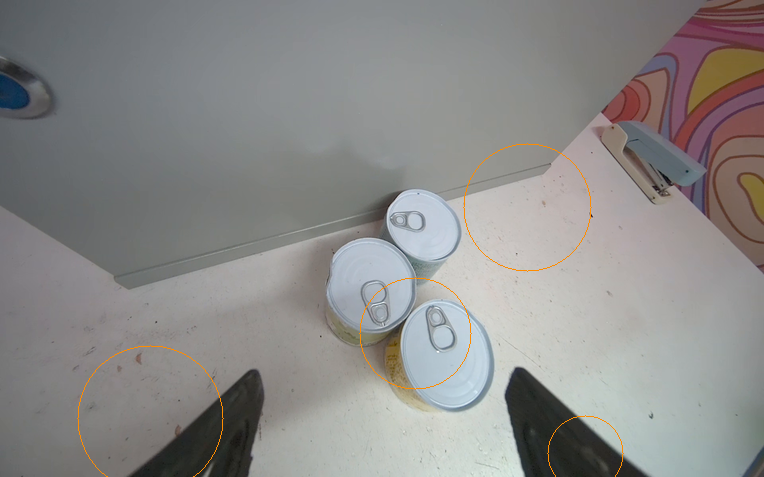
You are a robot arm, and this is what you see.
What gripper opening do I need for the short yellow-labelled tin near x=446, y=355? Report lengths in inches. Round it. 3
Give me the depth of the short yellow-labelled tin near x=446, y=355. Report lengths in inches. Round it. 8
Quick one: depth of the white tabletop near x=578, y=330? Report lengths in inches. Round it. 12
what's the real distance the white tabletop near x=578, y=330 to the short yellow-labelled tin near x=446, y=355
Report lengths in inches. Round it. 8
